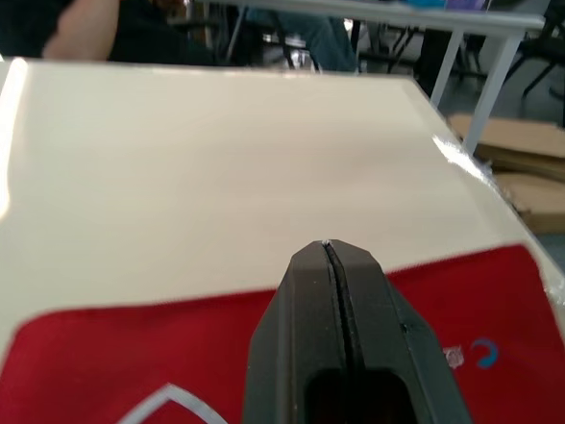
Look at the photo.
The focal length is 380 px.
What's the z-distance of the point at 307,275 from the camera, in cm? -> 7.4 cm.
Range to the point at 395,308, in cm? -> 6.7 cm.
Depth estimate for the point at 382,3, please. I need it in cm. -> 98.0 cm.
